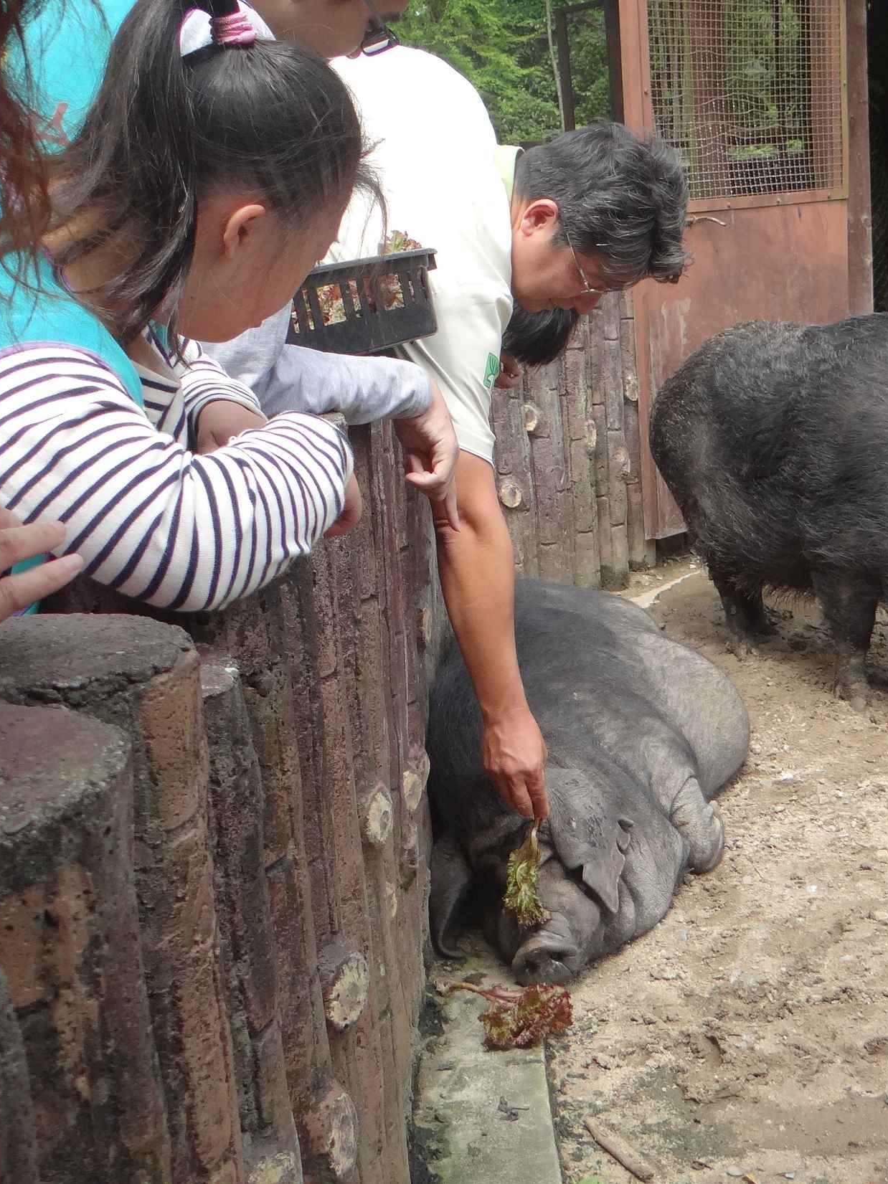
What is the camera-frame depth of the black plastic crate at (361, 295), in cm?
270.7
